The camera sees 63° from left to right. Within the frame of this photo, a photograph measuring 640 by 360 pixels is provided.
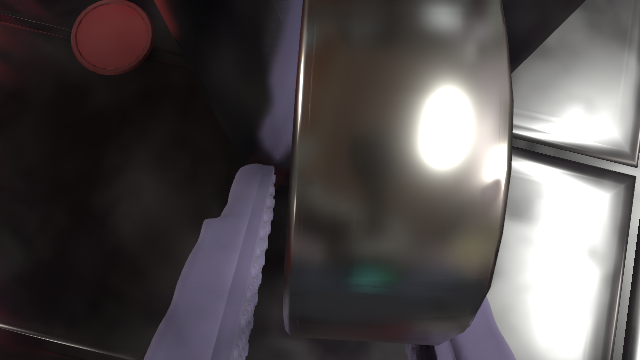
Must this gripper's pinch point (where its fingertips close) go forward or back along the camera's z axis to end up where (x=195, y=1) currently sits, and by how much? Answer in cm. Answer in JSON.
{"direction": "back", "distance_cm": 9.2}

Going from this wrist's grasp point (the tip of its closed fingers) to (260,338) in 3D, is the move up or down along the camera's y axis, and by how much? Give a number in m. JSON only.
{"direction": "down", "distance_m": 0.061}

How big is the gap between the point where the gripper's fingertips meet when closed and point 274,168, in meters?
0.020

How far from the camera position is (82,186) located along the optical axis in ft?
0.732

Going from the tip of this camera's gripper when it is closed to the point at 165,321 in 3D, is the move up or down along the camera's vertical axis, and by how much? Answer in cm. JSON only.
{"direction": "down", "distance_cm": 2.1}

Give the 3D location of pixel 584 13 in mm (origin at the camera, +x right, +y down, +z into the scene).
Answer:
(124, -78, 246)

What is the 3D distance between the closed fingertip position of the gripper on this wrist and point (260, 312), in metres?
0.075

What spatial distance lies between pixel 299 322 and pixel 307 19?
2.6 cm

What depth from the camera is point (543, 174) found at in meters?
0.231

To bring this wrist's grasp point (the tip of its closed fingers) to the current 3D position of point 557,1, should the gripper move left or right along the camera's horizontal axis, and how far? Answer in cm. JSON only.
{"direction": "right", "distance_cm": 2.9}

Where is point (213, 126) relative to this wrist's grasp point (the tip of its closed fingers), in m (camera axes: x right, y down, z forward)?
(-0.049, -0.028, 0.062)

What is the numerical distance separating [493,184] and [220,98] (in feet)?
0.318

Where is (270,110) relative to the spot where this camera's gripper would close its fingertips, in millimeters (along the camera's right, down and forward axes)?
(-13, -19, -58)

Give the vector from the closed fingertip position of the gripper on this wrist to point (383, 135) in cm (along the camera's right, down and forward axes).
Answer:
(0.2, -0.7, -12.8)

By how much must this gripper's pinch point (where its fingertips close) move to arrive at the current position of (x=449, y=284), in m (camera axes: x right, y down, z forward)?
(0.008, 0.004, -0.126)

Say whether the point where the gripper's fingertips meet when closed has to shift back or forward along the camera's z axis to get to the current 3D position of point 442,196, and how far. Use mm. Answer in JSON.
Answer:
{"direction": "back", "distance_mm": 128}

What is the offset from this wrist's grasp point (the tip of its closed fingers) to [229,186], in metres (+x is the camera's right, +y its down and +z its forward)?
(-0.042, -0.001, 0.057)

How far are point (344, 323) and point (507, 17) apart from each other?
1.78 inches

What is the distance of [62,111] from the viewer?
0.751 feet

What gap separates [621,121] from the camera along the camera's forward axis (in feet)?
0.775
